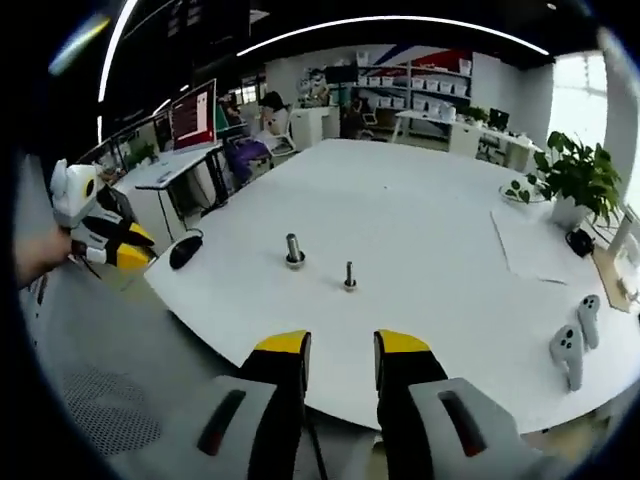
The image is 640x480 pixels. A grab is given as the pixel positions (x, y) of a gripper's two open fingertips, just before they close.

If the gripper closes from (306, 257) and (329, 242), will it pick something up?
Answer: No

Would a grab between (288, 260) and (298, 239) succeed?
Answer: Yes

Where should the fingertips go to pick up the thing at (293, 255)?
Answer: [[282, 258], [305, 243]]

